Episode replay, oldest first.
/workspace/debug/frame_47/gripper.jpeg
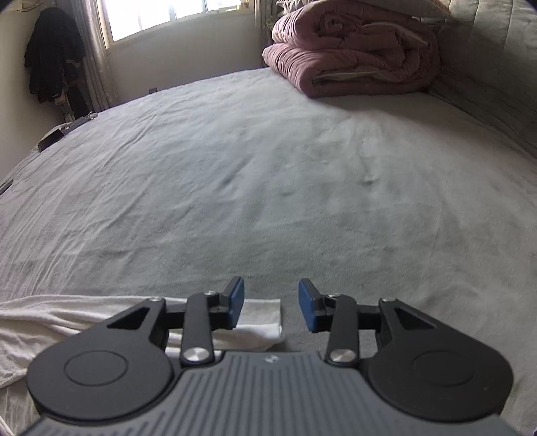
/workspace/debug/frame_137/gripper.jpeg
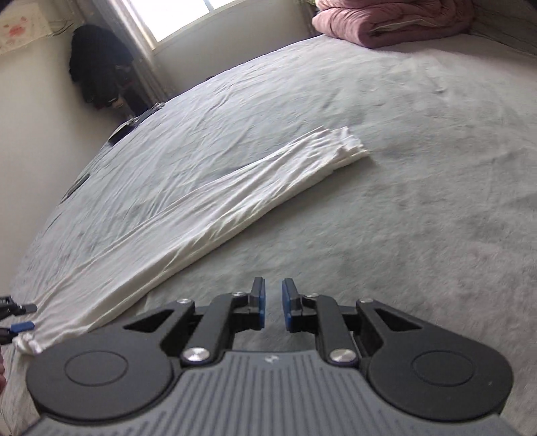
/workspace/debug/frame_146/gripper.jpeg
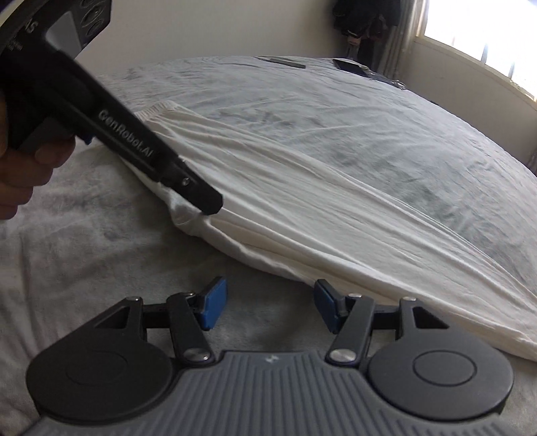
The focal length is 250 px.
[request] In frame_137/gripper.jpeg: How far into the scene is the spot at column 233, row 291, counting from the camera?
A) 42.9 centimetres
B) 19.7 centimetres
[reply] B
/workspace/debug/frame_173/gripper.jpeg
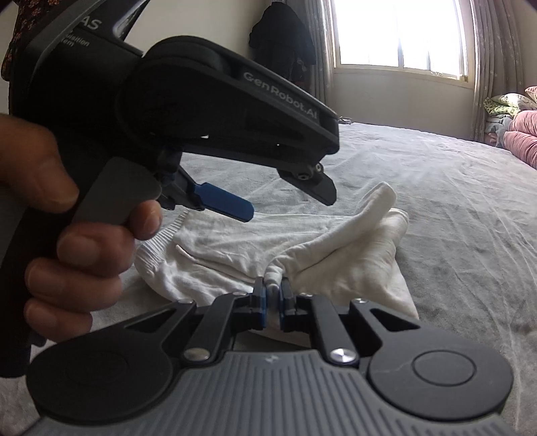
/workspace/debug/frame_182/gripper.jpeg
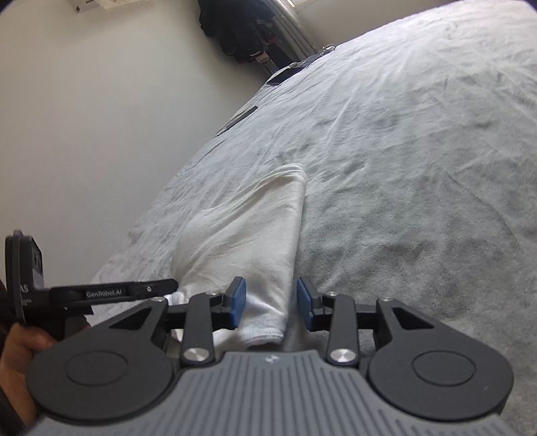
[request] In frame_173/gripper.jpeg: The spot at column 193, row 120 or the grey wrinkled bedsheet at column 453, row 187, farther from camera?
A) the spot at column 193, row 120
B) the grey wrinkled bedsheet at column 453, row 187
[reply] B
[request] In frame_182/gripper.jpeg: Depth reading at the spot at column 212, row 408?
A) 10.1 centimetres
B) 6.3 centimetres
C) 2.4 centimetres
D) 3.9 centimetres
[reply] D
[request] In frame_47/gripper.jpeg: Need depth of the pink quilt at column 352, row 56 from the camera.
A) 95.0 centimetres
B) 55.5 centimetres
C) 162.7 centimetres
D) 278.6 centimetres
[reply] B
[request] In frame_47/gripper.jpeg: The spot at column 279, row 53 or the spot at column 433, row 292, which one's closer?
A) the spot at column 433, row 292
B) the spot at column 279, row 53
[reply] A
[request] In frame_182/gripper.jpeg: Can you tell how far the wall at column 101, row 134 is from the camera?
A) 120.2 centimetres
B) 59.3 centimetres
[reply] A
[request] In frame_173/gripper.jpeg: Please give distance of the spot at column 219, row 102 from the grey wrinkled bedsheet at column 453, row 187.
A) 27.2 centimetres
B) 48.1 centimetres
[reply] B
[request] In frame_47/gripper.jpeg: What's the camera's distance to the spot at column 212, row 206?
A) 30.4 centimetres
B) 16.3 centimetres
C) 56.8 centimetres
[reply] A
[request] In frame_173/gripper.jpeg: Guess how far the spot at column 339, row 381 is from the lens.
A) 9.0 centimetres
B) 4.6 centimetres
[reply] B
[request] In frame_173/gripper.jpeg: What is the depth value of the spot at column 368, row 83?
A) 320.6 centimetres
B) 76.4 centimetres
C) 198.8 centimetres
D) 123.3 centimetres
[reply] C
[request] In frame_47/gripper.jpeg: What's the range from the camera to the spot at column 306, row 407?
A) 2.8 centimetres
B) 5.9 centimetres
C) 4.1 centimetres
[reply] C
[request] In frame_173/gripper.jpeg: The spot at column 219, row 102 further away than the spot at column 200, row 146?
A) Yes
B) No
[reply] B
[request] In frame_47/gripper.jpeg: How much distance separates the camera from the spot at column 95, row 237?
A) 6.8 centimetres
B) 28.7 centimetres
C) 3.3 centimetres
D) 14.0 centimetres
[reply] B
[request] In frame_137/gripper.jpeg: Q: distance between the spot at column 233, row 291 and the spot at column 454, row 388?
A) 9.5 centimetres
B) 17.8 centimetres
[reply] B
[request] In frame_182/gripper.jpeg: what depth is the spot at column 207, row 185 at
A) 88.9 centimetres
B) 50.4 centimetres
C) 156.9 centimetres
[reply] B
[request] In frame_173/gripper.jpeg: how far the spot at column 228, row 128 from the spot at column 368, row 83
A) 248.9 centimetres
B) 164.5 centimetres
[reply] A
